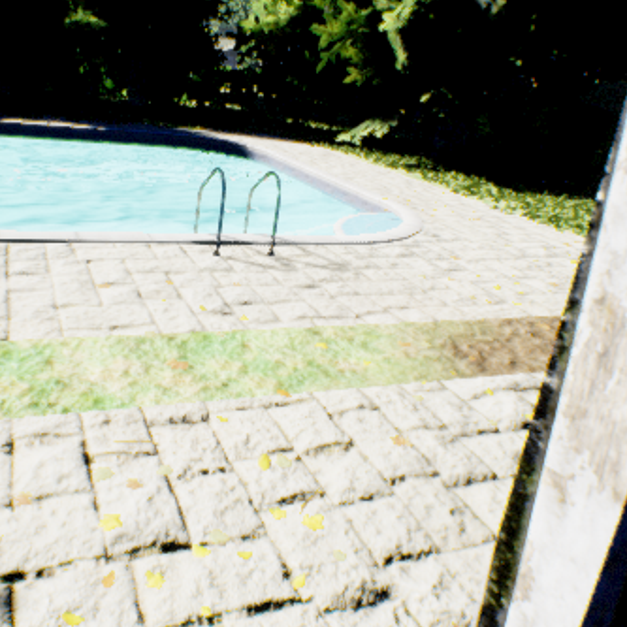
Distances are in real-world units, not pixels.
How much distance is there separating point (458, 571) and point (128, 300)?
3.37 m

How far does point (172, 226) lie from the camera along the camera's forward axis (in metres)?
15.0

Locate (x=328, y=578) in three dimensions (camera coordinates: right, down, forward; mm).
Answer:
(41, 1137, 2814)

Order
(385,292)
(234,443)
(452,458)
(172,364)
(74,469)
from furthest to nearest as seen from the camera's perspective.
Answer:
(385,292)
(172,364)
(452,458)
(234,443)
(74,469)

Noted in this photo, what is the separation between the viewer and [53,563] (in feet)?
8.34

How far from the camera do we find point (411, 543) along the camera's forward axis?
3132mm

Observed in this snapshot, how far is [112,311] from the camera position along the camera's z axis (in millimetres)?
4890

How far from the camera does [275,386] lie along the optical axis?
14.0 ft

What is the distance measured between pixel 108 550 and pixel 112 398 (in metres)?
1.25

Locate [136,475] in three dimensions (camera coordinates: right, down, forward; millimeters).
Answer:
(-933, 827, 3145)

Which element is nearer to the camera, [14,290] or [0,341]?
[0,341]

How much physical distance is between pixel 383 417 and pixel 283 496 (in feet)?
3.71

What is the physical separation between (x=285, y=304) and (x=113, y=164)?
1194 centimetres

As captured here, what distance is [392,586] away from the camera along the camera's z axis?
113 inches

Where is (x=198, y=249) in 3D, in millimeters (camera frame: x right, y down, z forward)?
(-1351, -760, 6828)

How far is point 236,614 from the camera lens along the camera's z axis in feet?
8.32

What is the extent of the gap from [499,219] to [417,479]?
8519 mm

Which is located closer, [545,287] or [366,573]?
[366,573]

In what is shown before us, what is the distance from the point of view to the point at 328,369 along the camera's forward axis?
465 centimetres

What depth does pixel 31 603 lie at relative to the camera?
7.74ft

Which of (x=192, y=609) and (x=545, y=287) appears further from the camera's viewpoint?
(x=545, y=287)

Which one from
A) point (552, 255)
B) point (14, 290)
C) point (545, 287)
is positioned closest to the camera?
point (14, 290)

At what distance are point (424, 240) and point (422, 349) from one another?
12.9 feet
